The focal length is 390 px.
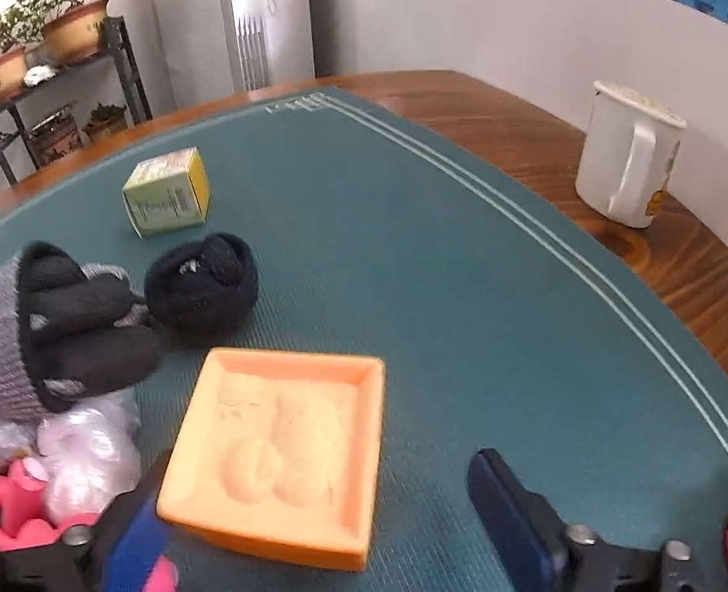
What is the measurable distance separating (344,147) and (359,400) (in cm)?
28.0

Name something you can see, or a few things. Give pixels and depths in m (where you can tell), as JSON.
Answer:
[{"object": "rolled black sock", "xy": [204, 283], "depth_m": 0.161}, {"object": "yellow-orange cube", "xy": [283, 454], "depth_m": 0.087}, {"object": "clear crumpled plastic bag", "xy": [84, 454]}, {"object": "small yellow-green carton", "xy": [166, 195], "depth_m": 0.233}, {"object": "white mug", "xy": [630, 157], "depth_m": 0.232}]

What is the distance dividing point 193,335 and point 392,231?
128 millimetres

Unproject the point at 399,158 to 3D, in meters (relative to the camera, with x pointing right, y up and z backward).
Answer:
(0.031, 0.114, -0.308)

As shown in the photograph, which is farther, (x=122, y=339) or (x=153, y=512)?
(x=122, y=339)

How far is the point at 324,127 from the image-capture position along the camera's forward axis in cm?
37.3

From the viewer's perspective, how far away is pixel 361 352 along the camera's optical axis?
0.546 feet

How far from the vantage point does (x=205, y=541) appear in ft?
0.349

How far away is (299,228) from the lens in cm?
23.6

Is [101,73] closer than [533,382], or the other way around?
[533,382]

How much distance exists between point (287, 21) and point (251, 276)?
4.078ft

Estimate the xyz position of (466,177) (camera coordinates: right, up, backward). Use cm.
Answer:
(8.0, 9.2, -28.4)

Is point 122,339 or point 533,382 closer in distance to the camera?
point 122,339

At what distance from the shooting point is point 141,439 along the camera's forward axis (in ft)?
0.441

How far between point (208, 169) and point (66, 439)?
27.6 centimetres

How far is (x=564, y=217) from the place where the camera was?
248 millimetres

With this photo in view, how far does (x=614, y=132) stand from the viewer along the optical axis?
0.231 metres

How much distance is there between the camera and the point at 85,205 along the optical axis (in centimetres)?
30.2
